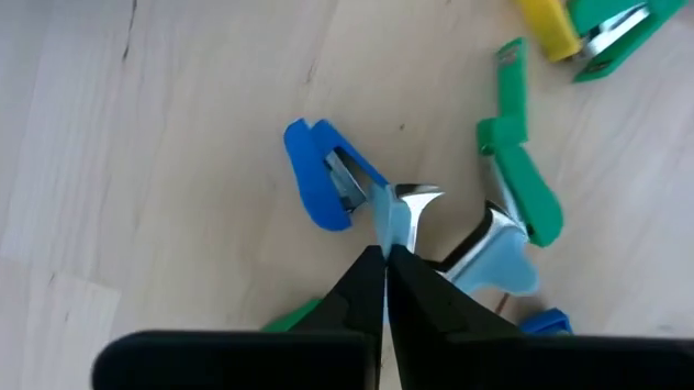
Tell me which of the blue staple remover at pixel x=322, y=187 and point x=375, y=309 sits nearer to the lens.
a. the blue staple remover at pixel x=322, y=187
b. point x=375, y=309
b
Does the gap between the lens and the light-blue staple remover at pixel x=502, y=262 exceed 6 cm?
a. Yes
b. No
a
